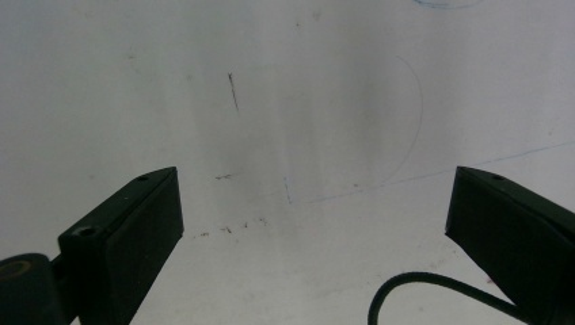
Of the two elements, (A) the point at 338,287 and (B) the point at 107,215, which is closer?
(B) the point at 107,215

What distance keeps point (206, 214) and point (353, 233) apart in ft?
0.239

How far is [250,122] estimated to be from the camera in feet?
0.423

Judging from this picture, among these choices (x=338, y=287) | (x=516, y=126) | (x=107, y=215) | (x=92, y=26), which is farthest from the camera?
(x=338, y=287)

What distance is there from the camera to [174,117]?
0.127 m

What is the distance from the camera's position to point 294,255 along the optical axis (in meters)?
0.150

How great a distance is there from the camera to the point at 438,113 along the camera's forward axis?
132mm

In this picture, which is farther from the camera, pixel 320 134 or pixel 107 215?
pixel 320 134

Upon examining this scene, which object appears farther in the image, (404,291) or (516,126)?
(404,291)

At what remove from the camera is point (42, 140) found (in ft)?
0.416

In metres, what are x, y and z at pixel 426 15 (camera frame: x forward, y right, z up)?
(0.120, 0.057, 0.060)

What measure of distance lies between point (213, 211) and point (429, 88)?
0.113 metres

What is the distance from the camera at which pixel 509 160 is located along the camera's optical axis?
5.55 inches

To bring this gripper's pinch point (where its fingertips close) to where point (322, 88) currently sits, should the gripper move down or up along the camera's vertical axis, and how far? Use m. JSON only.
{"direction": "up", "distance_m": 0.038}

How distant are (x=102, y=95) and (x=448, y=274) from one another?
0.190 m

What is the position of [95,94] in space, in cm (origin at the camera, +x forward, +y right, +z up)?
(12.2, -8.0, 2.8)

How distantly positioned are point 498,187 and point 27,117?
0.567ft

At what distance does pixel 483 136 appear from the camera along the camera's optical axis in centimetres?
13.7

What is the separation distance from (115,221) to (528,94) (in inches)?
6.55

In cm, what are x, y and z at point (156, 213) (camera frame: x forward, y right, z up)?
(7.6, -3.4, -1.3)

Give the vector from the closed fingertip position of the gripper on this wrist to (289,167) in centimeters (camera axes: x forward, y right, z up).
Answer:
(2.4, -0.8, 0.4)

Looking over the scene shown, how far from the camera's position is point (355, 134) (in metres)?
0.133

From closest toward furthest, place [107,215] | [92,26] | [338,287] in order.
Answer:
1. [107,215]
2. [92,26]
3. [338,287]

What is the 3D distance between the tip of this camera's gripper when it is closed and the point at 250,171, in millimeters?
35

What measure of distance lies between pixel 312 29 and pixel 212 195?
0.280 feet

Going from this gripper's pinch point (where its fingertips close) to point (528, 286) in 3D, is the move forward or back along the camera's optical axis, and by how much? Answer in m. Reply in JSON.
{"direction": "back", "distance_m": 0.046}

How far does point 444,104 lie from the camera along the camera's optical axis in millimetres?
131
